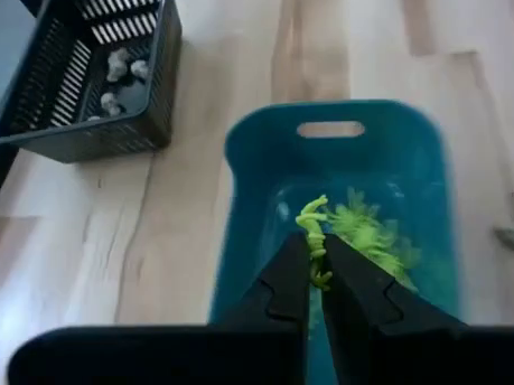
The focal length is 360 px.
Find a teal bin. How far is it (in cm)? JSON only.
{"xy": [292, 167], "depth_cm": 21.5}
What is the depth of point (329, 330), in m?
0.09
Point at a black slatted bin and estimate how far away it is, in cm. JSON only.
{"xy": [97, 19], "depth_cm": 31.4}
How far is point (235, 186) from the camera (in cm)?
18.9
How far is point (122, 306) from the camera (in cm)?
21.4
